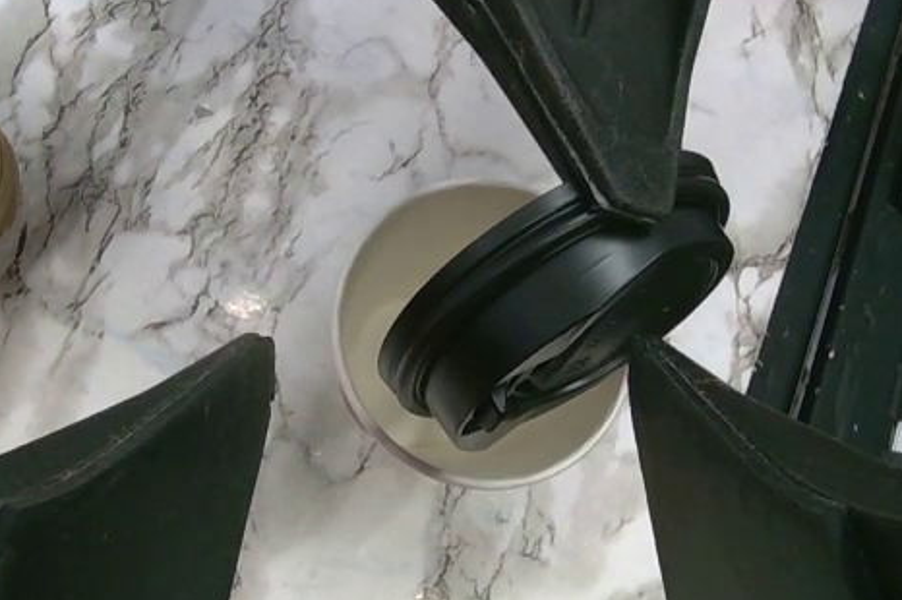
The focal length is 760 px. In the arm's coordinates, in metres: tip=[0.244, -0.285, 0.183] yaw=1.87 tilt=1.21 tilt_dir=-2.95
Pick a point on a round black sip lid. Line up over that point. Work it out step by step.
Round black sip lid: pixel (539, 310)
Spot straight below the gripper: (448, 356)
Gap right in the image ≈ 0.013 m
Gap up in the image ≈ 0.005 m
Image right, in the arm's axes = (cos(yaw), sin(yaw)) = (cos(1.87), sin(1.87)) = (-0.295, 0.956)
Image up, in the arm's axes = (-sin(yaw), cos(yaw)) = (-0.956, -0.295)
Move = gap right × image right + gap up × image up = 0.013 × (-0.295, 0.956) + 0.005 × (-0.956, -0.295) = (-0.009, 0.011) m
New position = tip + move = (0.244, -0.285) + (-0.009, 0.011) = (0.235, -0.274) m
Distance to move = √((-0.009)² + 0.011²) = 0.014 m
Lined up already (within 0.02 m)? 0.014 < 0.02, so yes
